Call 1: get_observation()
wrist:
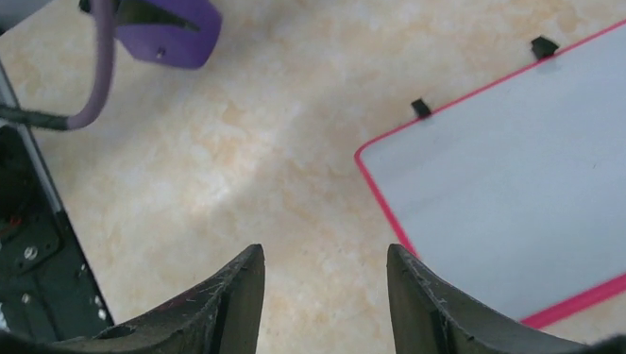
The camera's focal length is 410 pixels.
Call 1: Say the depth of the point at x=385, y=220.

roughly 433 mm

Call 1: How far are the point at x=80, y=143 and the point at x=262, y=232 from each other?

roughly 280 mm

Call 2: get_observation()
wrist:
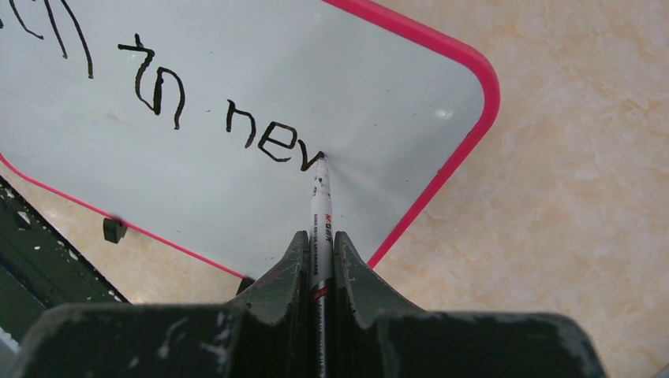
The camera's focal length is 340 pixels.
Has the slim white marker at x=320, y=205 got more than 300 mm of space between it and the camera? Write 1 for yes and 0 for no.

0

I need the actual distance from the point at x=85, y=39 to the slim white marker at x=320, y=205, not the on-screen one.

roughly 158 mm

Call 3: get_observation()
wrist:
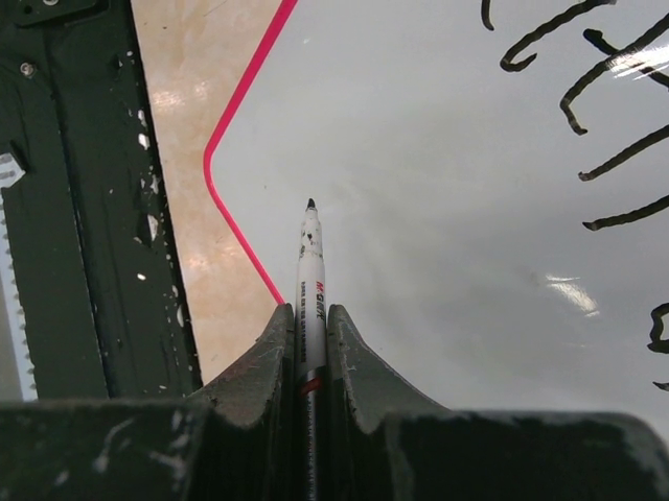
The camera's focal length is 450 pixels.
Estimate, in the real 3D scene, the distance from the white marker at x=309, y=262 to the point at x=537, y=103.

roughly 88 mm

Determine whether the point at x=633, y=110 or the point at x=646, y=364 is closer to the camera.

the point at x=633, y=110

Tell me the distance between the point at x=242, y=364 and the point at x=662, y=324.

roughly 128 mm

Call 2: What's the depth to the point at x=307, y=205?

roughly 220 mm

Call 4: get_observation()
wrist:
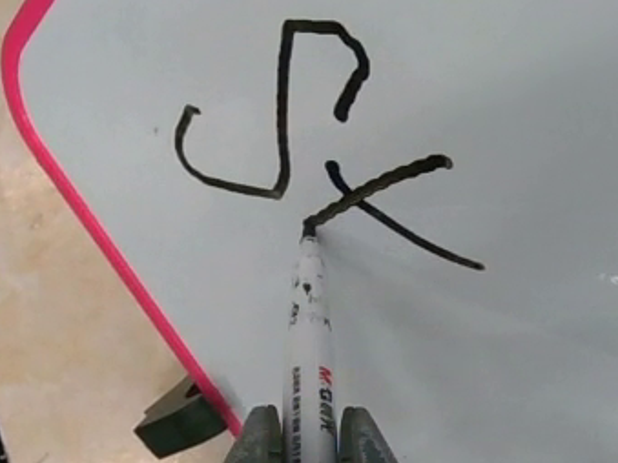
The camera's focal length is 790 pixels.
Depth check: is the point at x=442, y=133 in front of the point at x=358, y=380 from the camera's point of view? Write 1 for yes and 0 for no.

1

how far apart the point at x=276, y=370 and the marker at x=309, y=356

roughly 71 mm

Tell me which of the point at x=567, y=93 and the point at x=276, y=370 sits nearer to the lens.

the point at x=567, y=93

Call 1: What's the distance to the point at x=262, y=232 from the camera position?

roughly 463 mm

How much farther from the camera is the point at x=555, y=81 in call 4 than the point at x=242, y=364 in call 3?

47 mm

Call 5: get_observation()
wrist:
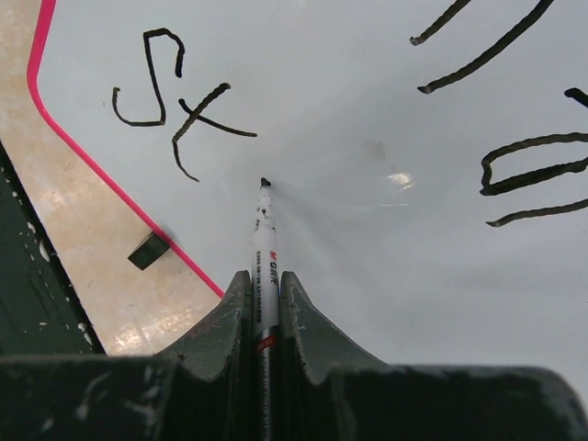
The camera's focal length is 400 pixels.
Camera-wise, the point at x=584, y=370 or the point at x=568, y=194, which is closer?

the point at x=568, y=194

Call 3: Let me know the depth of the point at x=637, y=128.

roughly 125 mm

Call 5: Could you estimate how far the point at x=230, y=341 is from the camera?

roughly 80 mm

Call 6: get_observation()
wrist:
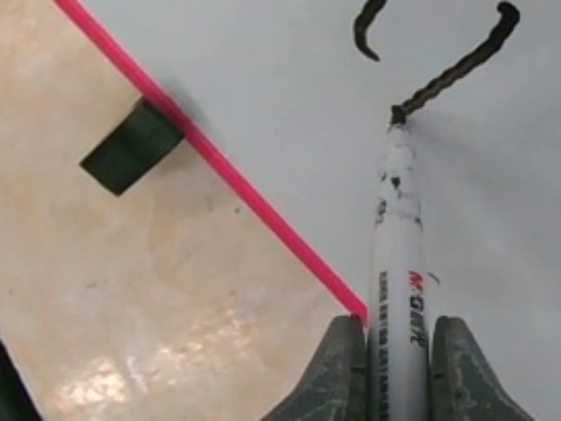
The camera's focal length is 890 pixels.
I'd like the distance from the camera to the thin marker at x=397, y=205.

roughly 159 mm

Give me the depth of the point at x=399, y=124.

roughly 177 mm

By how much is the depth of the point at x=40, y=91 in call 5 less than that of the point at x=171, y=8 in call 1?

266 mm

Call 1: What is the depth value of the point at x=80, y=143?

roughly 547 mm

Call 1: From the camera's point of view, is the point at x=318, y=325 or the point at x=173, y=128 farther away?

the point at x=173, y=128

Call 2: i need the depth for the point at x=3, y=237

roughly 368 mm

